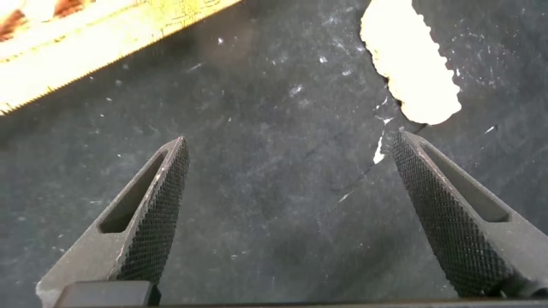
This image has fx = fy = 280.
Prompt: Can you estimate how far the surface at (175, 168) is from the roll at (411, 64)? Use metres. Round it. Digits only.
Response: 0.28

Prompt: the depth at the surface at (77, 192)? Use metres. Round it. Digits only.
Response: 0.23

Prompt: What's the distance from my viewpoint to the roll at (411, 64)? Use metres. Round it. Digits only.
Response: 0.29

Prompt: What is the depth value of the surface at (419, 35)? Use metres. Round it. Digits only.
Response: 0.29

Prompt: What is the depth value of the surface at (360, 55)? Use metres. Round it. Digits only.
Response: 0.30

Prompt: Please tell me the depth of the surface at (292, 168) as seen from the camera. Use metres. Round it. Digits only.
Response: 0.27

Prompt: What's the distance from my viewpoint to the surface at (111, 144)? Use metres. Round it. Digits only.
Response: 0.24

